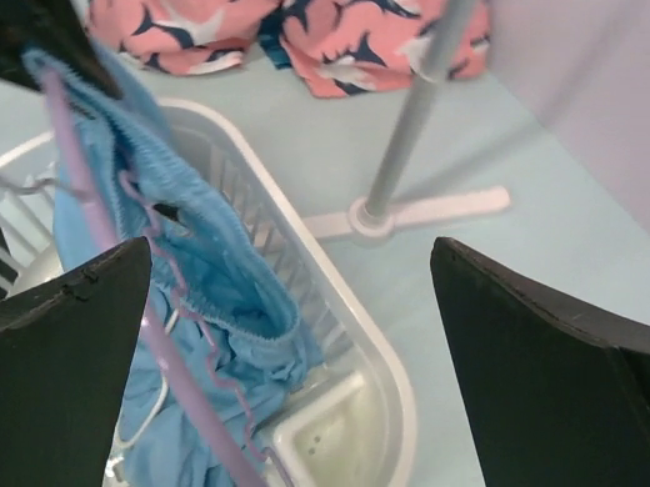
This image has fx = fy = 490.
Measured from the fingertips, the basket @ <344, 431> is 12 in away.
